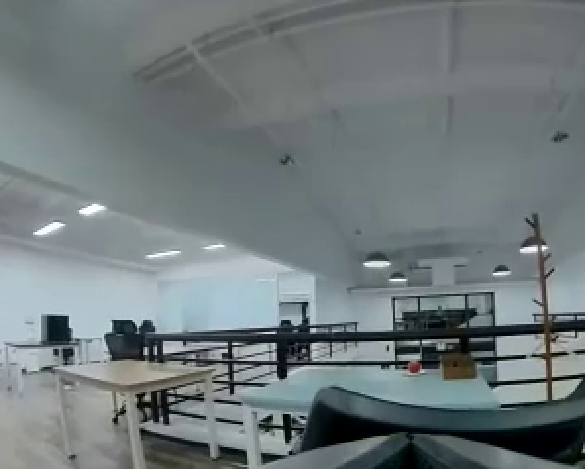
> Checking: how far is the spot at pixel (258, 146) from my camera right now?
I'd say 182.0 in.
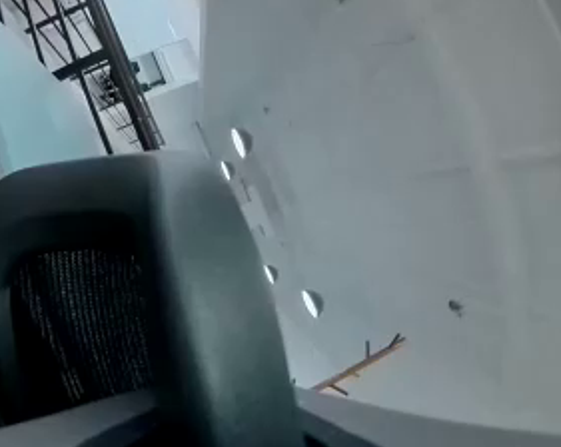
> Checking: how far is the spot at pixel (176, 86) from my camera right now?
I'd say 235.2 in.
